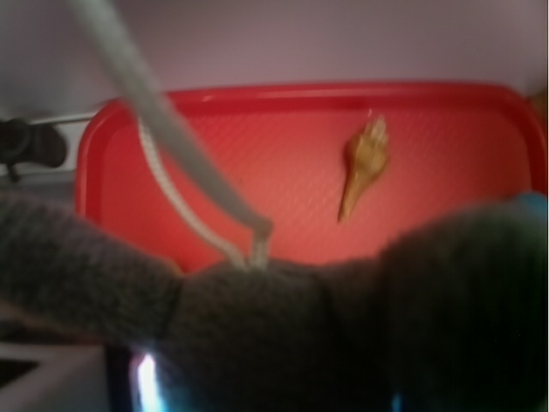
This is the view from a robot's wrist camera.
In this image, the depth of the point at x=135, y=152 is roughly 23cm.
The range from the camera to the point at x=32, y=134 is 22cm.
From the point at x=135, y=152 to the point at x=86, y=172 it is 4cm.
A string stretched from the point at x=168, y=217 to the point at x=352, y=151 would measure 15cm.
